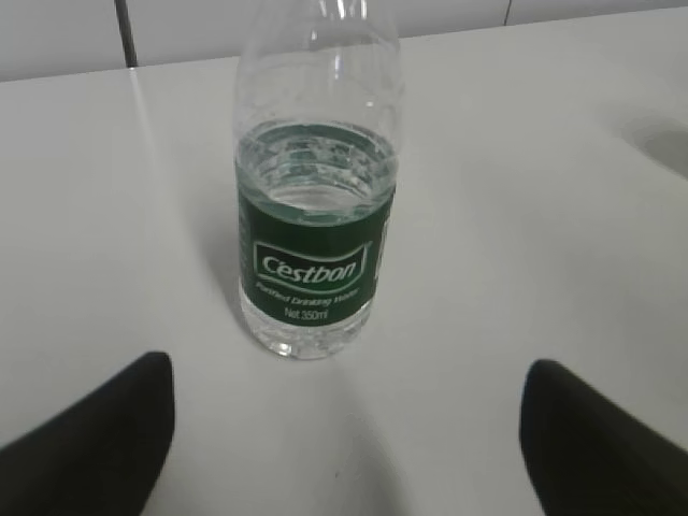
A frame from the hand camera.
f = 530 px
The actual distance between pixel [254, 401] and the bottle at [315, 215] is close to 3.4 inches.
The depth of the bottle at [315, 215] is 6.7 inches.
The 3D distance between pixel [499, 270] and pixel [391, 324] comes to 2.8 inches.
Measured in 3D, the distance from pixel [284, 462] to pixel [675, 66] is 21.0 inches.
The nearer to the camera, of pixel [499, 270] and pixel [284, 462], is pixel [284, 462].
